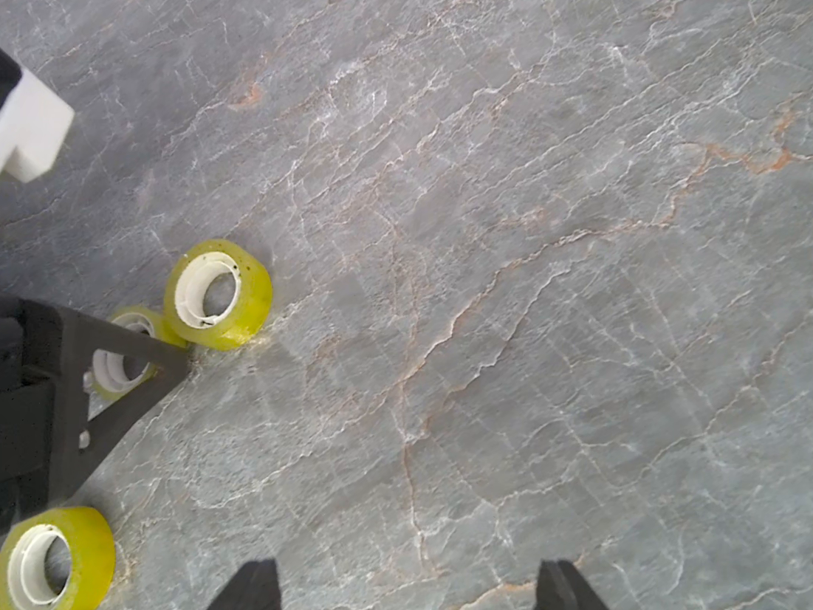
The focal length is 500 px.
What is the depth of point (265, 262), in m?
0.25
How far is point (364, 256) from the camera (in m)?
0.24
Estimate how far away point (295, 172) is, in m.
0.26
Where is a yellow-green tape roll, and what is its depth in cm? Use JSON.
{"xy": [213, 260], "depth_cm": 24.4}
